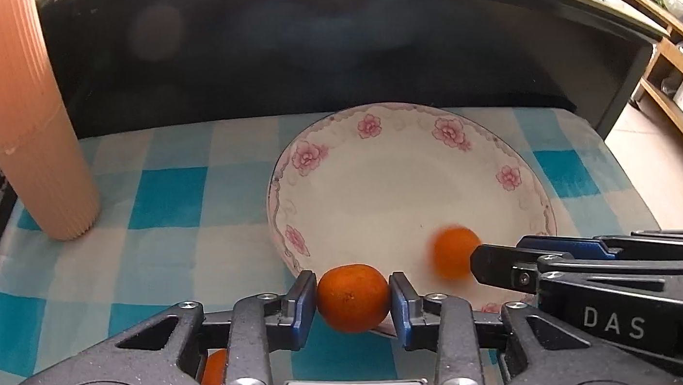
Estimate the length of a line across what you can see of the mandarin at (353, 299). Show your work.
Physical size ~ 2.7 cm
Opposite edges: (351, 264), (355, 332)
Apparent size = sqrt((355 - 351)**2 + (332 - 264)**2) = 68 px
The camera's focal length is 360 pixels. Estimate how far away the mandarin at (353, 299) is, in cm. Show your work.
Depth = focal length * physical size / apparent size = 360 * 2.7 / 68 = 14.3 cm
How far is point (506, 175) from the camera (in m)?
0.25
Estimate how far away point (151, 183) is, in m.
0.24
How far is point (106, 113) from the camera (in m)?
0.26
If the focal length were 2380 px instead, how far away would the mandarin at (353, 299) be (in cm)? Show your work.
Depth = focal length * physical size / apparent size = 2380 * 2.7 / 68 = 94.5 cm
